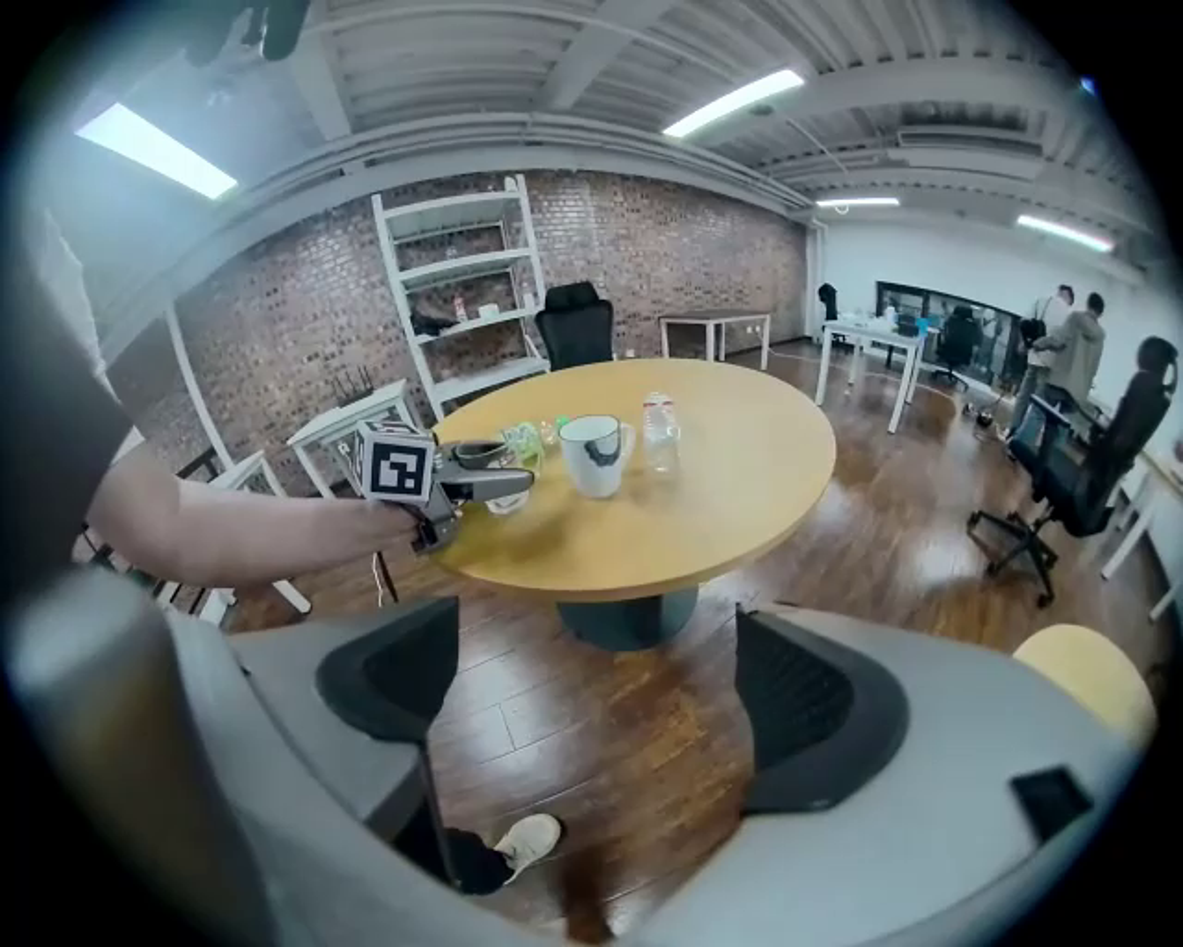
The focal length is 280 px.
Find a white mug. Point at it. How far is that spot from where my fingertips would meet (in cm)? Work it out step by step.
Where the fingertips would meet: pixel (576, 598), depth ~ 10.7 cm
White mug: pixel (597, 444), depth ~ 31.8 cm
Forward = object depth - fingertip depth = 31.8 - 10.7 = 21.1 cm
Right of the fingertips ~ 1.1 cm
Down from the fingertips ~ -7.9 cm
Distance = sqrt(forward**2 + right**2 + down**2) = sqrt(21.1**2 + 1.1**2 + (-7.9)**2) = 22.6 cm
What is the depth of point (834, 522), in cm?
108.9
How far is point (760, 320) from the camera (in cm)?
390.7
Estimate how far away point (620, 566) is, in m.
0.276
